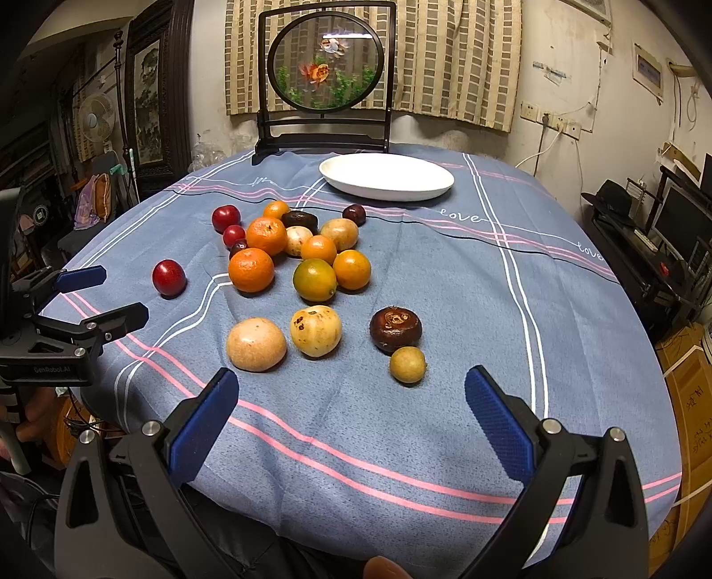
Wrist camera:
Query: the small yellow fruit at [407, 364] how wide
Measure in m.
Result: Roughly 0.027m.
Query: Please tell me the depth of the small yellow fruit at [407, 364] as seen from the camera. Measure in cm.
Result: Estimated at 18.0cm.
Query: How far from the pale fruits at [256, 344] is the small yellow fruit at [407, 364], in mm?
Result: Roughly 105mm in a straight line.
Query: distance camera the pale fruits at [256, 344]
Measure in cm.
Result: Looks like 17.9cm.
